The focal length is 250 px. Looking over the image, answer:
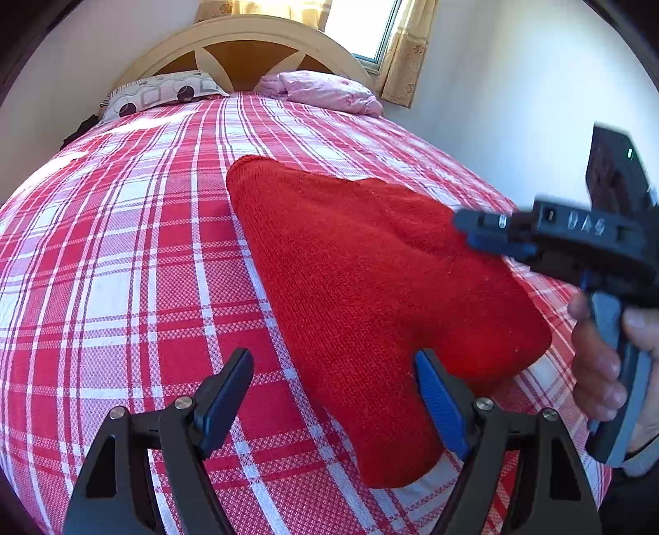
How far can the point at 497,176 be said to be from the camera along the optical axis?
1.394m

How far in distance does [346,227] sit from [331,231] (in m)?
0.014

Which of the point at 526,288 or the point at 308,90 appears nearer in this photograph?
the point at 526,288

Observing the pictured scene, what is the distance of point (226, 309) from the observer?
0.161m

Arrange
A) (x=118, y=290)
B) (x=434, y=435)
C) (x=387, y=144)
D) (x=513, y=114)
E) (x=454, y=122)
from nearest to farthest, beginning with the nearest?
(x=434, y=435)
(x=118, y=290)
(x=387, y=144)
(x=513, y=114)
(x=454, y=122)

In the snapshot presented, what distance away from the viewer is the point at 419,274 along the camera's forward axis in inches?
5.76

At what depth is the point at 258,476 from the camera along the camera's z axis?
0.310 feet

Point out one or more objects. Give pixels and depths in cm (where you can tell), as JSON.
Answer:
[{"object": "plaid bed", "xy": [123, 255], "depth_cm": 16.5}, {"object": "red knit garment", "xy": [370, 280], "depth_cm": 13.0}, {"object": "headboard", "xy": [246, 45]}, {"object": "white wall", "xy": [514, 103]}]

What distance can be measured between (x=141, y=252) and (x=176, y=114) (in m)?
0.766

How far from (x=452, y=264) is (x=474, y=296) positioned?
0.030 metres

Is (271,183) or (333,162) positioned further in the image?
(333,162)

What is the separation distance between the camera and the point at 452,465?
111 mm

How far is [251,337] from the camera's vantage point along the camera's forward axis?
0.499 ft

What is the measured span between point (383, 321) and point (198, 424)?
0.087 metres

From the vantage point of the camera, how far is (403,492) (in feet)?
0.324

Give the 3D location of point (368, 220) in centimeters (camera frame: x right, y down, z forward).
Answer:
(2.9, -5.0, 19.4)

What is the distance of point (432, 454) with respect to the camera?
8.4 cm

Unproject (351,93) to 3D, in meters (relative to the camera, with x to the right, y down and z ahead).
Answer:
(0.101, -0.965, 1.019)
